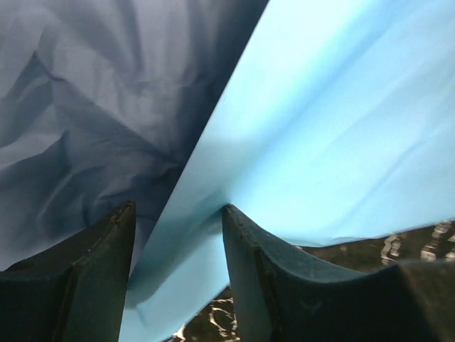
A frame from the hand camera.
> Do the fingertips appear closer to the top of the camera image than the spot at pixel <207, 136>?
no
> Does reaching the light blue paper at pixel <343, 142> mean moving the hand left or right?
right
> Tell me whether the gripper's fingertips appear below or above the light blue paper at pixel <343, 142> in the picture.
below
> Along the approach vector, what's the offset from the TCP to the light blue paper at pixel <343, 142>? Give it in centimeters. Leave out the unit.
3.5
